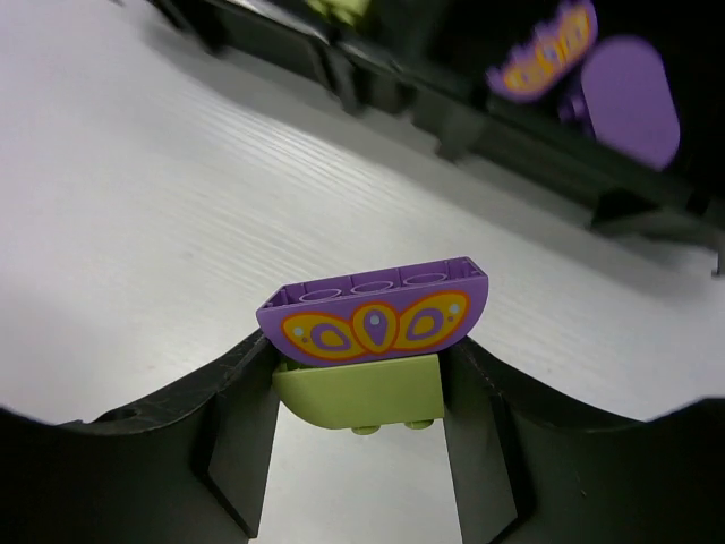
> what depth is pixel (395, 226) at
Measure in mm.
235 millimeters.
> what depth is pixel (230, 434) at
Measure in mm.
91 millimeters.
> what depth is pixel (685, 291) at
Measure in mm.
223 millimeters.
